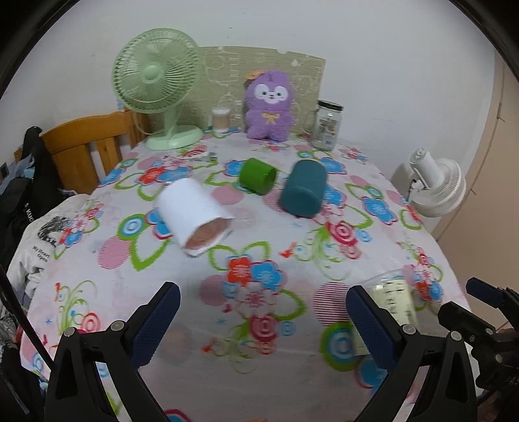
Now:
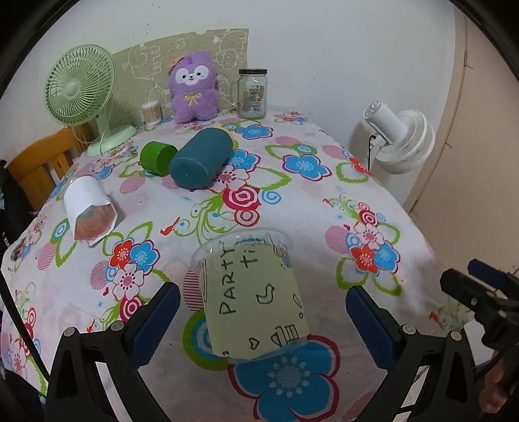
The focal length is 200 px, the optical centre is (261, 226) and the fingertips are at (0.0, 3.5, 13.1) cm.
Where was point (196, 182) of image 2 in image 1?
[306, 211]
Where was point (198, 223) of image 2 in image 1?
[314, 250]
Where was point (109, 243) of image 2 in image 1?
[218, 256]
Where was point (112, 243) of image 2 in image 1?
[223, 257]
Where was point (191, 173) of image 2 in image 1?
[306, 203]
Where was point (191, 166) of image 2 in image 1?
[311, 198]
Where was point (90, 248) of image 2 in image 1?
[192, 258]
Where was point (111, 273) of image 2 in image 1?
[231, 289]
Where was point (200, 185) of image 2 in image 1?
[307, 214]
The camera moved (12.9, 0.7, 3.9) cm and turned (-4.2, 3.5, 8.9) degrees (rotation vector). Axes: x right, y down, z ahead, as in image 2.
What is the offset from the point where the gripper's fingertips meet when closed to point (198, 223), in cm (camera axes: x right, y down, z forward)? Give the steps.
Same point in image 1: (314, 250)
Lens distortion: small
Without the rotation = (314, 250) rotated by (4.2, -3.5, -8.9) degrees = (303, 228)
Parallax in x = 303 - 198 = 105 px
Pixels from centre = 303 - 261 = 42 px
Depth = (focal length × move right - pixels from centre × move ahead) / parallax = (200 × 12.9 - 42 × 3.9) / 105 = (2580 - 163.8) / 105 = 2416.2 / 105 = 23.0 cm
Right of the camera ≈ -7.5 cm
Down from the camera ≈ -0.4 cm
Offset = (right, down, depth) - fingertips = (-7.5, -0.4, 23.0) - (0.0, 3.5, 13.1) = (-7.5, -3.9, 9.9) cm
Is that point where the fingertips would close? no
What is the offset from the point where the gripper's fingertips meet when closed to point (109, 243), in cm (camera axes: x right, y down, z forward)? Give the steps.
Same point in image 1: (218, 256)
Lens distortion: too large to triangulate
Depth ≈ 19.6 cm
Right of the camera ≈ -19.0 cm
Down from the camera ≈ 2.1 cm
Offset = (right, down, depth) - fingertips = (-19.0, 2.1, 19.6) - (0.0, 3.5, 13.1) = (-19.0, -1.4, 6.5) cm
Is that point where the fingertips would close? no
